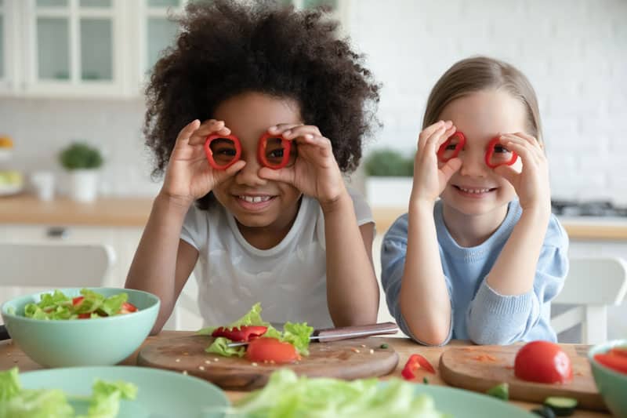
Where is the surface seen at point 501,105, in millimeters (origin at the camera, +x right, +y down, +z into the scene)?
(357, -196, 1360)

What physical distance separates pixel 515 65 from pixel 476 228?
2.10 metres

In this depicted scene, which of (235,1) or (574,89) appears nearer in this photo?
(235,1)

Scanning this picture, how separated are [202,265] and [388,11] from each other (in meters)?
2.12

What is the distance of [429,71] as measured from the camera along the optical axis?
343 centimetres

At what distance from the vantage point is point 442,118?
1414mm

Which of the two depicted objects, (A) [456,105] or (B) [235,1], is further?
(B) [235,1]

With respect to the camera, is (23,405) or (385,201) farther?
(385,201)

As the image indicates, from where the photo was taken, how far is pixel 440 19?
133 inches

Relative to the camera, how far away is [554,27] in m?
3.33

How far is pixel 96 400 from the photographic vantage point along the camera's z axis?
2.56 feet

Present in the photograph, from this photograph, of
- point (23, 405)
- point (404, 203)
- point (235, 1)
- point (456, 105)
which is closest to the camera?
point (23, 405)

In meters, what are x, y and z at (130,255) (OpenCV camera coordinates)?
(-0.75, 0.19, 2.94)

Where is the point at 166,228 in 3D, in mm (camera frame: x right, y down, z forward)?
(-293, 39, 1431)

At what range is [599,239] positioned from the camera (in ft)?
8.82

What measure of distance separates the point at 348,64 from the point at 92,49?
2051 millimetres

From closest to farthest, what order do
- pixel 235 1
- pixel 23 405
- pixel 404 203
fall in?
pixel 23 405
pixel 235 1
pixel 404 203

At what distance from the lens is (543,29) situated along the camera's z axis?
3.33 m

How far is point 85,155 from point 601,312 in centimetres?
262

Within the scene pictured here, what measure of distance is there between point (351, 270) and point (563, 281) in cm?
40

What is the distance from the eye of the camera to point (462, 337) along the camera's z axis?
1.44 meters

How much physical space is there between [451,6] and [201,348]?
8.87 ft

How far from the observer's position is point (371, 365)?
3.25 feet
